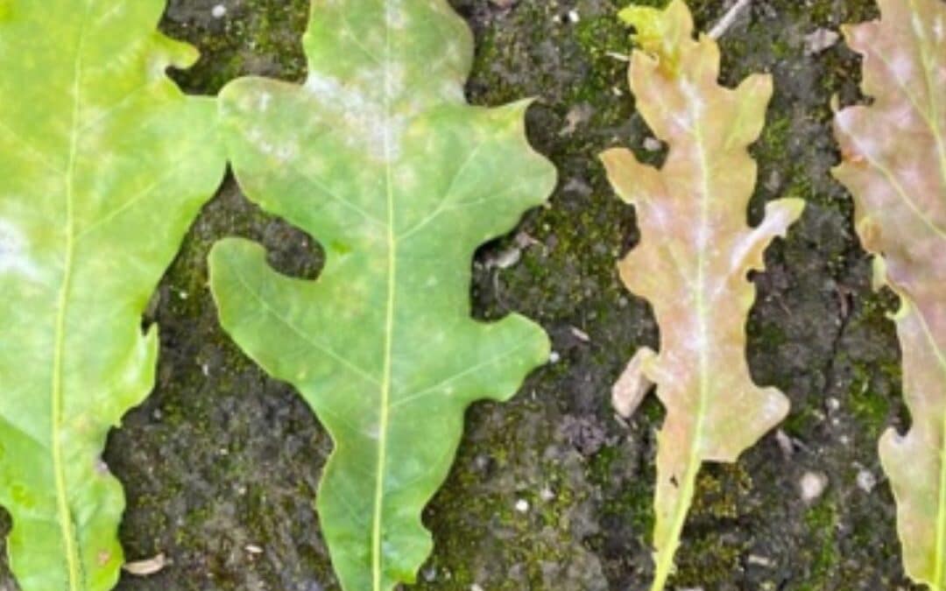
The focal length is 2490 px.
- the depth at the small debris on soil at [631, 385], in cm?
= 41.1
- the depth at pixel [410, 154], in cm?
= 40.7
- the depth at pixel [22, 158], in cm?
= 41.0
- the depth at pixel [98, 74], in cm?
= 41.0
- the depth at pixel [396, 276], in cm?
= 40.7
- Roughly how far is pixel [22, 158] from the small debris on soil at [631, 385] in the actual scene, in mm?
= 107
